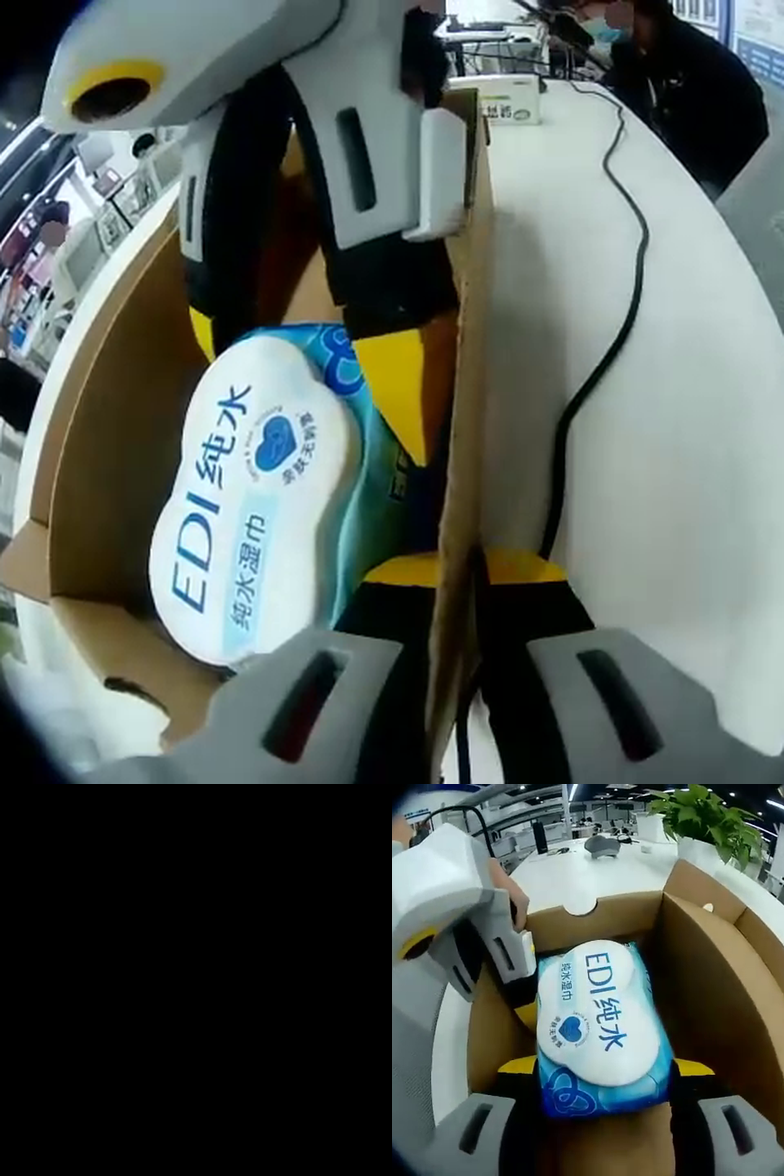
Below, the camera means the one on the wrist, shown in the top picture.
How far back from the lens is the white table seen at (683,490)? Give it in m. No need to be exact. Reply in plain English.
About 0.10 m from the camera.

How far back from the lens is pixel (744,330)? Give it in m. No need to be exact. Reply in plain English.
About 0.11 m from the camera.

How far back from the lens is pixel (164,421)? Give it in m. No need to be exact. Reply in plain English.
About 0.14 m from the camera.

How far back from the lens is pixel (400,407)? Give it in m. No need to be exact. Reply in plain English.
About 0.09 m from the camera.

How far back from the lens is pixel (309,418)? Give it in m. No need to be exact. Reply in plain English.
About 0.09 m from the camera.

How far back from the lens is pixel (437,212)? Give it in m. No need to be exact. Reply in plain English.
About 0.06 m from the camera.

